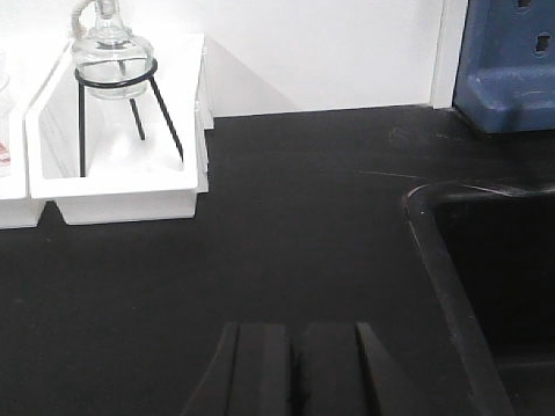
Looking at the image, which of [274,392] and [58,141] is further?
[58,141]

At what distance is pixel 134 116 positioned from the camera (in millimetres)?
680

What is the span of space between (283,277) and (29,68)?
0.41 metres

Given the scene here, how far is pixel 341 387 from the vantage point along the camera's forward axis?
0.10 m

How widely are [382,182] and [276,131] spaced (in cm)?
16.6

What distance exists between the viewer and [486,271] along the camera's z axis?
649 millimetres

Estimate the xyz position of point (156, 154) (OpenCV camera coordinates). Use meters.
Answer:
(-0.143, -0.063, 0.692)

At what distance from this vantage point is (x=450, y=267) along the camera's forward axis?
51.5 cm

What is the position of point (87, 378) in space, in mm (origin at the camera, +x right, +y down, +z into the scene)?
(-143, 129, 443)

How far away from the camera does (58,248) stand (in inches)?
22.20

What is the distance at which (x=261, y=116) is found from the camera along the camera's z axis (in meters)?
0.75

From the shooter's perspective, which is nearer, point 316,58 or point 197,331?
point 197,331

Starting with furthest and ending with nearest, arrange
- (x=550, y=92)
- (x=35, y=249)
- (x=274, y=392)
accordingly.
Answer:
(x=550, y=92) → (x=35, y=249) → (x=274, y=392)

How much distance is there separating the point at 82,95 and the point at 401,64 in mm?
384

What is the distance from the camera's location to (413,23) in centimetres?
69.5

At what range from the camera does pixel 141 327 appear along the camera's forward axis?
1.577ft

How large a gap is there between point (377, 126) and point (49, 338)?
443 millimetres

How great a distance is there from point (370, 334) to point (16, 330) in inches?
17.60

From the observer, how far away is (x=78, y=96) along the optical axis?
635 millimetres

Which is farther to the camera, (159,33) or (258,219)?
(159,33)

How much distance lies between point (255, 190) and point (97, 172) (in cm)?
18.3

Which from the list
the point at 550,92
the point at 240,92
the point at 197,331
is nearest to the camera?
the point at 197,331

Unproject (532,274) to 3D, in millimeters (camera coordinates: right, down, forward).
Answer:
(293, 76, 655)
